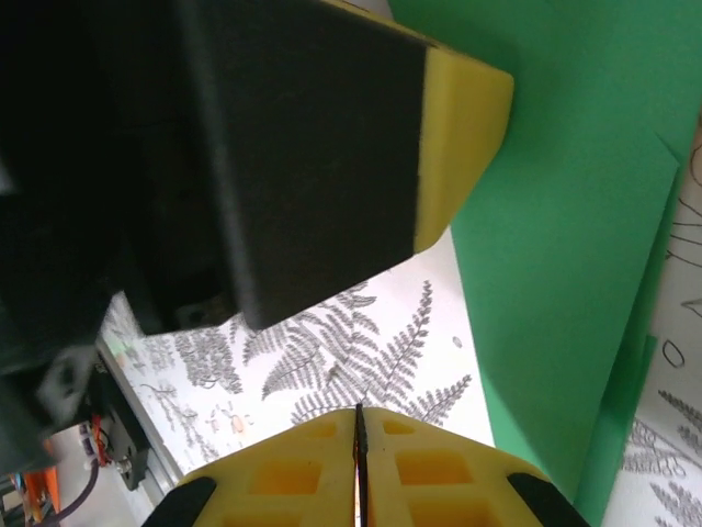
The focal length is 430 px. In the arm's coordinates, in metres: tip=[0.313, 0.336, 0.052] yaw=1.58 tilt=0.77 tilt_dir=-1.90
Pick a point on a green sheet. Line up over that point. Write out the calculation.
Green sheet: pixel (556, 227)
Where the gripper would land: (452, 365)
Error right in the picture: about 0.026 m
Error up in the picture: about 0.041 m
Picture right, in the arm's axes = (cos(yaw), sin(yaw)) = (cos(1.58), sin(1.58)) = (-0.009, 1.000)
Picture up, in the arm's axes = (-sin(yaw), cos(yaw)) = (-1.000, -0.009)
Move = error right * picture right + error up * picture up = 0.026 * (-0.009, 1.000) + 0.041 * (-1.000, -0.009) = (-0.041, 0.026) m
Target = tip + move = (0.313, 0.336) + (-0.041, 0.026) = (0.272, 0.362) m
Length of the move = sqrt((-0.041)^2 + 0.026^2) = 0.049 m
Already lined up (within 0.02 m)? 0.049 >= 0.02, so no
